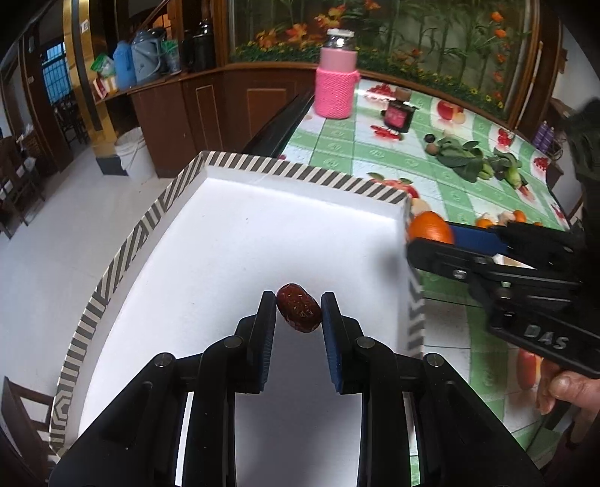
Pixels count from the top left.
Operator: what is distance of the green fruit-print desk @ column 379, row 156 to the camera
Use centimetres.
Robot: The camera is 32.6 cm from the green fruit-print desk @ column 379, row 156.
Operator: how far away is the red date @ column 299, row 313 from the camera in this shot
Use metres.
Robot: Looks like 0.112 m.
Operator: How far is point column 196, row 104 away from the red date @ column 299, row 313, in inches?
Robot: I get 54.2 in.
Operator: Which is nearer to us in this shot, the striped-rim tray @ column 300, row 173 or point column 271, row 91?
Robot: The striped-rim tray @ column 300, row 173 is the nearer one.
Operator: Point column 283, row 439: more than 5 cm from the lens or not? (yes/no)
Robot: Yes
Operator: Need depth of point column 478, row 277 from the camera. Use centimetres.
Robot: The camera is 8.1 cm from point column 478, row 277.
